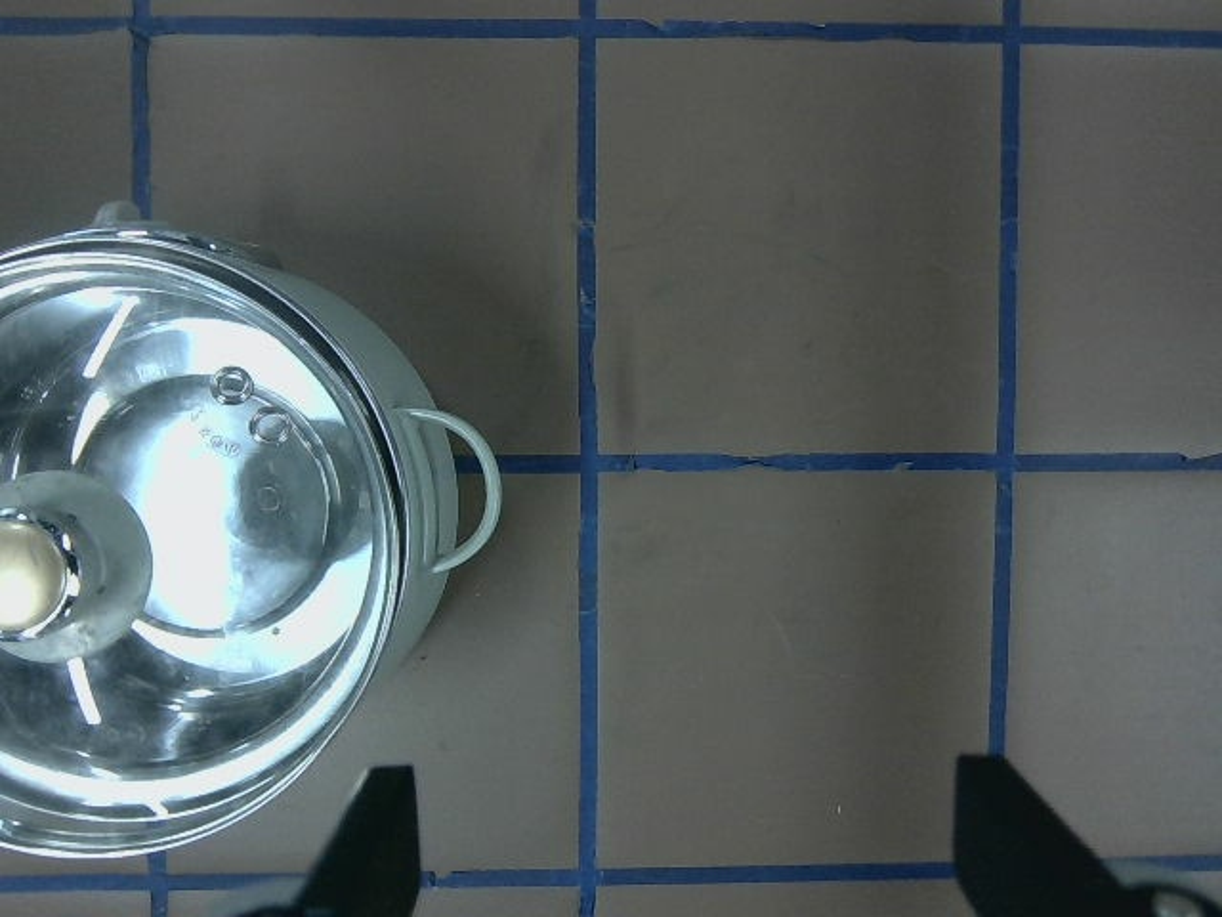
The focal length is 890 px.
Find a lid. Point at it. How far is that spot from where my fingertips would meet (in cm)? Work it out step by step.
Where the fingertips would meet: pixel (680, 778), depth ~ 16.0 cm
Lid: pixel (201, 572), depth ~ 44.9 cm
Ahead = object depth - fingertip depth = 44.9 - 16.0 = 28.9 cm
Right of the fingertips ~ -22.1 cm
Down from the fingertips ~ 0.0 cm
Distance = sqrt(ahead**2 + right**2 + down**2) = sqrt(28.9**2 + (-22.1)**2 + 0.0**2) = 36.4 cm
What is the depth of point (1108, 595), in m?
0.511
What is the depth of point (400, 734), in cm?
50.4
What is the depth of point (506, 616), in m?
0.501
